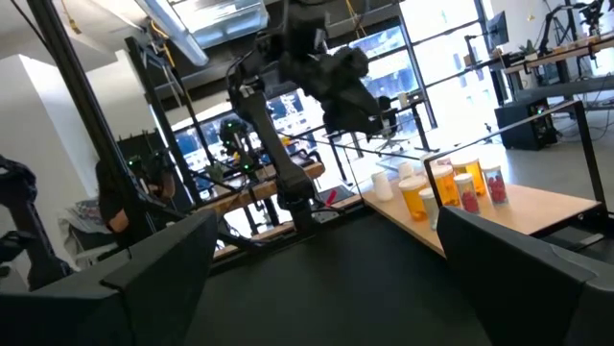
Say how far point (415, 309) is from point (542, 147). In mm, please. Answer: About 3638 mm, straight-line.
What distance separates point (395, 189) from the camera (mm)? Answer: 708 mm.
Where along the depth axis is point (415, 309), counting from the camera (mm)? Answer: Looks like 400 mm.
How far are point (473, 91) and point (548, 322) from each other (mm)? Answer: ~4753 mm
how far away is point (294, 105) from the camera in this shot
In mm, please. Answer: The camera is 4069 mm from point (294, 105).
Tell me how far it is between point (388, 208) and point (294, 105). In mm, please. Answer: Approximately 3590 mm.
Answer this for the image: point (548, 322) closer to the camera than point (473, 91)? Answer: yes
